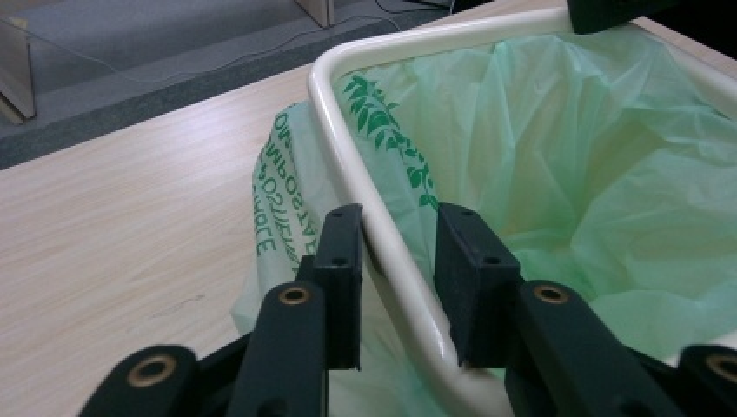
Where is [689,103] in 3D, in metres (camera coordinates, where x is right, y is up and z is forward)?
(0.139, 0.046, 0.161)

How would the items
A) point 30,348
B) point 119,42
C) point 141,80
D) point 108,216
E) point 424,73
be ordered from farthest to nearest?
point 119,42, point 141,80, point 108,216, point 30,348, point 424,73

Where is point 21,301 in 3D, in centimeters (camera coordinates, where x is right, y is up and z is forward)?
(-23.7, -6.3, 25.7)

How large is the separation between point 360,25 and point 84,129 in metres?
1.156

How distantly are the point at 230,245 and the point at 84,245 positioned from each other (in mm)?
111

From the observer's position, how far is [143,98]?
139.0 cm

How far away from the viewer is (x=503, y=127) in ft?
0.626

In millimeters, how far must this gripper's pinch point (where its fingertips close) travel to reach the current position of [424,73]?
92

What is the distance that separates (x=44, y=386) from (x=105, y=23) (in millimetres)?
2022

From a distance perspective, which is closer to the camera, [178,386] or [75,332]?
[178,386]

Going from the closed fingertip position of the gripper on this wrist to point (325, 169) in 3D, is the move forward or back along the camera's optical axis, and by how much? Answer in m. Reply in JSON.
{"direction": "forward", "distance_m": 0.024}

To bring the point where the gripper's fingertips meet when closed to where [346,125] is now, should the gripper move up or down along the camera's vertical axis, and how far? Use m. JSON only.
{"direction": "up", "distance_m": 0.037}

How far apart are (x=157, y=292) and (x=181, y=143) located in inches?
5.87

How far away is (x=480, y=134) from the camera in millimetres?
191

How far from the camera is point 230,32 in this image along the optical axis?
5.447 feet

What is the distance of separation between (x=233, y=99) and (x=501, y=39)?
0.946 feet

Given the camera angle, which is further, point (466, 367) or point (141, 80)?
point (141, 80)

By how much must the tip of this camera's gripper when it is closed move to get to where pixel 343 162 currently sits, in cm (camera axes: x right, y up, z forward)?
(-1.7, 2.2, 0.3)

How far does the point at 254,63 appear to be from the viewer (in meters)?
1.520

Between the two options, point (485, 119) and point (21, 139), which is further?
point (21, 139)

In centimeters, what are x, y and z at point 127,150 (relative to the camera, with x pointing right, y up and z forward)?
(-21.8, 5.4, 34.1)

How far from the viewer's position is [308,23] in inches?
66.81

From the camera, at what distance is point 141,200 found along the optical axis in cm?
30.7

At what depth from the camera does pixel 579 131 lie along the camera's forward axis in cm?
18.9

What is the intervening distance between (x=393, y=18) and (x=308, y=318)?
186.7 centimetres

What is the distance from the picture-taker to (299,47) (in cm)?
158.3

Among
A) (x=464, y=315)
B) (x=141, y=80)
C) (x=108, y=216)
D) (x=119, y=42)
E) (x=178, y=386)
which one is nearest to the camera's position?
(x=178, y=386)
